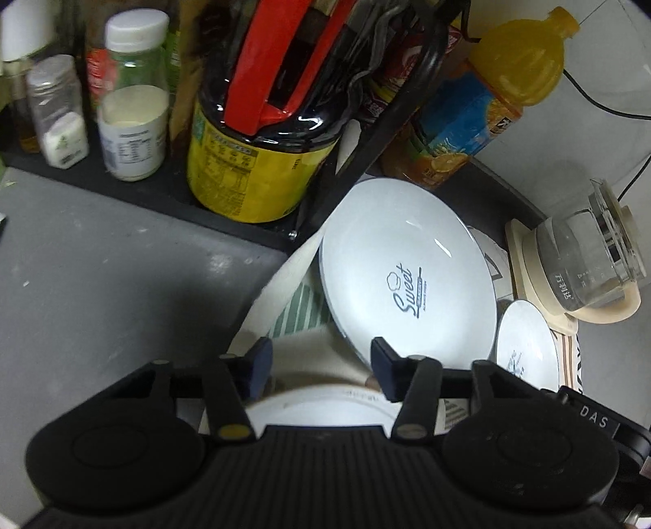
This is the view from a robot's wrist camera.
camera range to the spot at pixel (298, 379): 20.8 cm
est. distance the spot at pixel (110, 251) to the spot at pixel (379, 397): 22.3 cm
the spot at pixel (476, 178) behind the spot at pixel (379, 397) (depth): 18.3 cm
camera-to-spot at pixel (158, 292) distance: 19.3 cm
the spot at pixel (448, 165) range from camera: 28.6 cm
